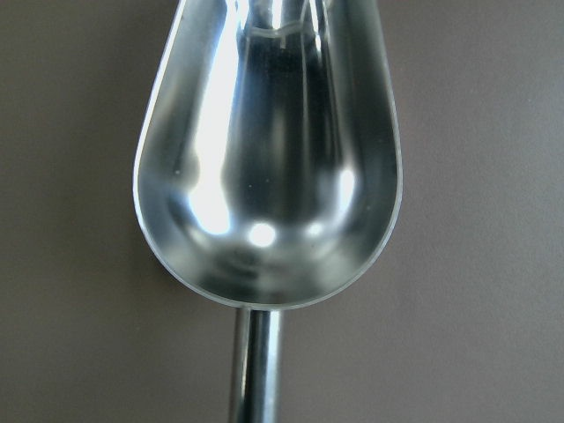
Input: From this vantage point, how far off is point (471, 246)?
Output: about 19.2 cm
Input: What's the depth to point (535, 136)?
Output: about 18.9 cm
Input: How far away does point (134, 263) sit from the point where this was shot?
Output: about 19.2 cm
